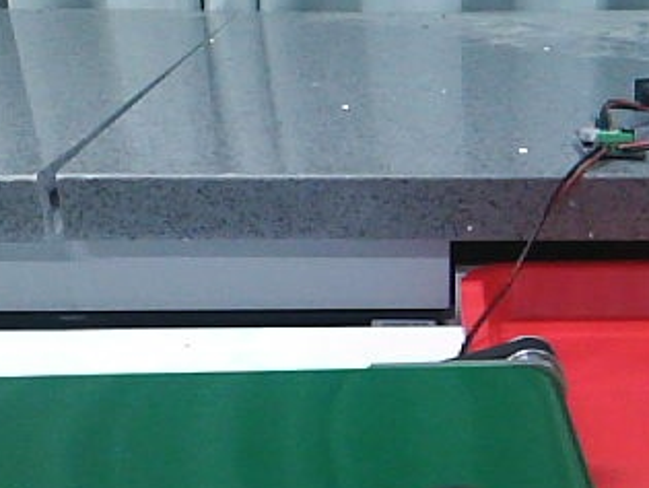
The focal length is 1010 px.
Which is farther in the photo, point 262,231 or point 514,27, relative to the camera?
point 514,27

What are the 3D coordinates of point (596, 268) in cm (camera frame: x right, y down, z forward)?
(15.6, 1.4, 57.1)

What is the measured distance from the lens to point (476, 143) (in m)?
0.62

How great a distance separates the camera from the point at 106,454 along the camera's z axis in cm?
35.9

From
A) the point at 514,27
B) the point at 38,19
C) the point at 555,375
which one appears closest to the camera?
the point at 555,375

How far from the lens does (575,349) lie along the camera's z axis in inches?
21.79

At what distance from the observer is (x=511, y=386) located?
386mm

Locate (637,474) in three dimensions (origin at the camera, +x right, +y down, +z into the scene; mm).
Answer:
(140, 103, 440)

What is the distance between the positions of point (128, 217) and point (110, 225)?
1.2cm

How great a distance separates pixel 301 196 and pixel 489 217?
10.4cm

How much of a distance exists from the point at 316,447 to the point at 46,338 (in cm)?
29.6

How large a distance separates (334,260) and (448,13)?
63.4 centimetres

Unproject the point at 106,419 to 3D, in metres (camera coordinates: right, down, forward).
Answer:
(-0.080, 0.065, 0.381)

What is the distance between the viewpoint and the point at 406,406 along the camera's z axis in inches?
14.86

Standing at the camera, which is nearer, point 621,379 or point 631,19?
point 621,379

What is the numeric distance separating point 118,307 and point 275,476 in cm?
29.3

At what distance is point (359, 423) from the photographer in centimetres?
36.9

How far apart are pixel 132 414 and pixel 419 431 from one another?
0.11 meters

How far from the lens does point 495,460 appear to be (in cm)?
34.1

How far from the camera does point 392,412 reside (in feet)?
1.23

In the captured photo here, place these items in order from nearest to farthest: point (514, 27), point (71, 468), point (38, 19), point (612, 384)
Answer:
1. point (71, 468)
2. point (612, 384)
3. point (514, 27)
4. point (38, 19)

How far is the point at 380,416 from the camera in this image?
372 millimetres

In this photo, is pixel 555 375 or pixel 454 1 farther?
pixel 454 1
